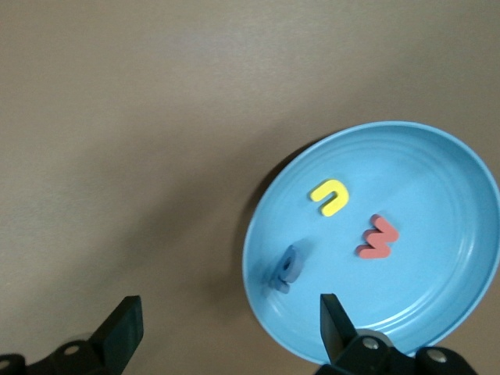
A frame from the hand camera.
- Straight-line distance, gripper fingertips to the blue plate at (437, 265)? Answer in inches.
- 7.2 in
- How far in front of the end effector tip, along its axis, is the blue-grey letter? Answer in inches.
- 2.3 in
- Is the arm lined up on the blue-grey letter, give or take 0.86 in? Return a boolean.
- false
